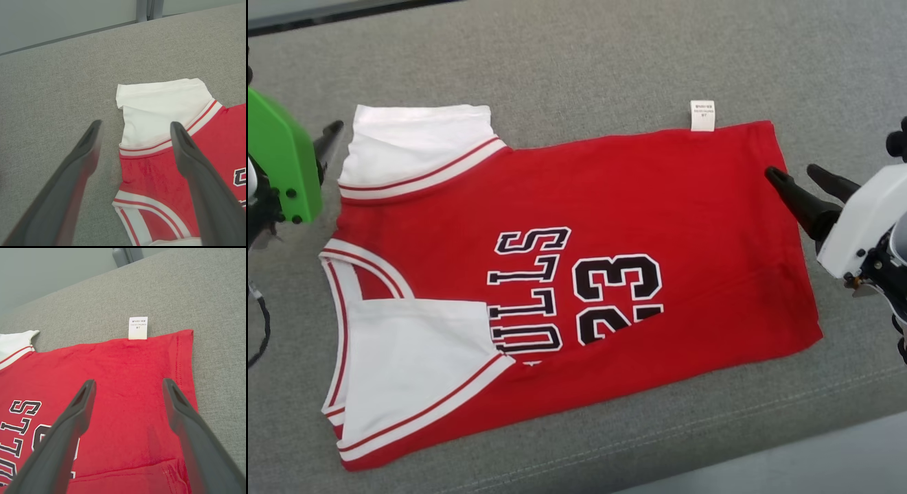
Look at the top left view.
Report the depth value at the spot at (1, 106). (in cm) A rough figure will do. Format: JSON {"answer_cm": 25}
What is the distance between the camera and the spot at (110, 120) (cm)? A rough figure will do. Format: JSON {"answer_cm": 24}
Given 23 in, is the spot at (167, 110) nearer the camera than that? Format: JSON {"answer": true}
